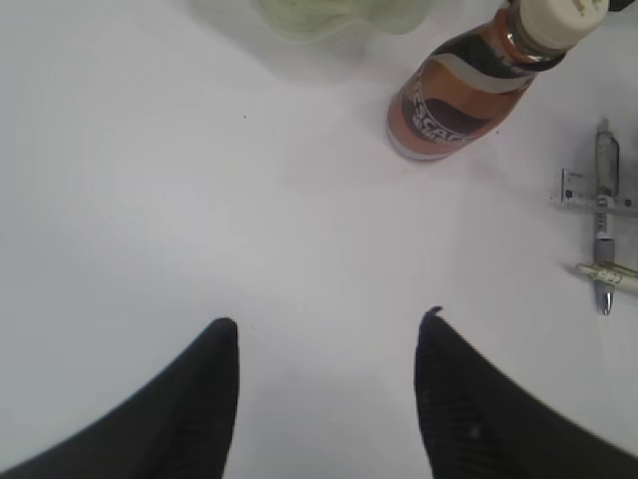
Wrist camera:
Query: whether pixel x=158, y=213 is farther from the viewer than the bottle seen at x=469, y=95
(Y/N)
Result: Y
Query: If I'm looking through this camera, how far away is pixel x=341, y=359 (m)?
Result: Roughly 0.321 metres
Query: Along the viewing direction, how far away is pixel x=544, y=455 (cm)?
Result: Roughly 6.6 centimetres
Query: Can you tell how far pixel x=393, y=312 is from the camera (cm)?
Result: Roughly 33.2 centimetres
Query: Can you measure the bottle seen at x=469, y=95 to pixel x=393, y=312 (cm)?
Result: Roughly 15.0 centimetres
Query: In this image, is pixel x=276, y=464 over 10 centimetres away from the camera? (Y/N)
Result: Y
